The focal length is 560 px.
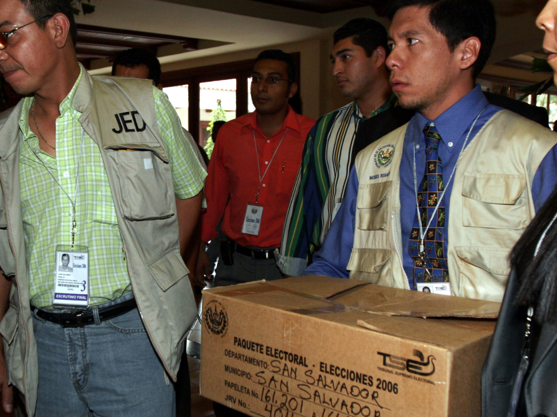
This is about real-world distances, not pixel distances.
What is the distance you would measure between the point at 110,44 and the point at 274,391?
10144 millimetres

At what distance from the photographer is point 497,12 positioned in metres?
6.64

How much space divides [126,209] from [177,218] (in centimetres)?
20

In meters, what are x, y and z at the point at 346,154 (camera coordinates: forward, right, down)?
(2.40, 0.30, -0.24)

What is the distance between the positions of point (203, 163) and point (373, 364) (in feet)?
3.87

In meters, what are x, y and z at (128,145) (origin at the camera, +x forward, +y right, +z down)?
(1.55, -0.41, -0.17)

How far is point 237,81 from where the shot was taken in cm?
984

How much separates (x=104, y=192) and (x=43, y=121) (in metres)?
0.29

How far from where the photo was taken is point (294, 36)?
27.5ft

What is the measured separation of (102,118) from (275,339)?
89cm

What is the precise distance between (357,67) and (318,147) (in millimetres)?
423

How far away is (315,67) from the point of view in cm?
833

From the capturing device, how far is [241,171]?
318cm

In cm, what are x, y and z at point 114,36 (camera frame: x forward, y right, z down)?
(947, -274, -288)

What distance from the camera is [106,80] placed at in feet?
5.63

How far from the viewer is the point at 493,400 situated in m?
0.86

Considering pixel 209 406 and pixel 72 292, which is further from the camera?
pixel 209 406

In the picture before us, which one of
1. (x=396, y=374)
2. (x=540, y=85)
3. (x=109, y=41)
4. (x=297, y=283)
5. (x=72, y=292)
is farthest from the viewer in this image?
(x=109, y=41)

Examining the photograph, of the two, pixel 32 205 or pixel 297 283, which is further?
pixel 32 205

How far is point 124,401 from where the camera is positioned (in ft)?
4.98

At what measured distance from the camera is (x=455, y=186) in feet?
4.68

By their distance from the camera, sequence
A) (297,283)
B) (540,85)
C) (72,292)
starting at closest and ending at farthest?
(297,283) → (72,292) → (540,85)

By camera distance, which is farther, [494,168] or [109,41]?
[109,41]
